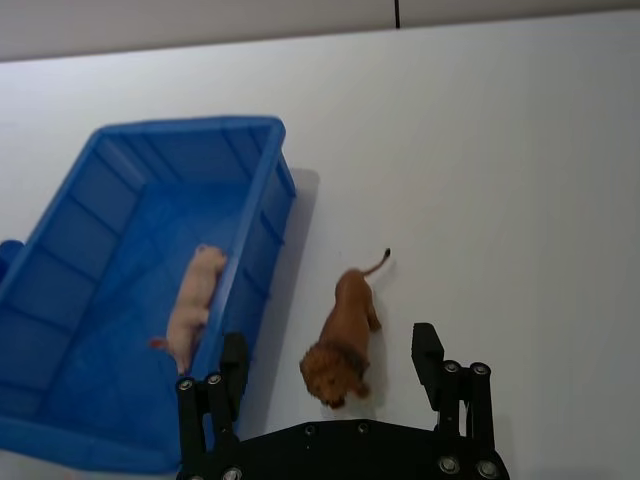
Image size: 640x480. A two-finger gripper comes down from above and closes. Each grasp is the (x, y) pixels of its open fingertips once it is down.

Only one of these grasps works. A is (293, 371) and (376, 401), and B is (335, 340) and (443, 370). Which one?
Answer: A

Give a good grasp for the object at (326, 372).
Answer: [[307, 324], [390, 344]]

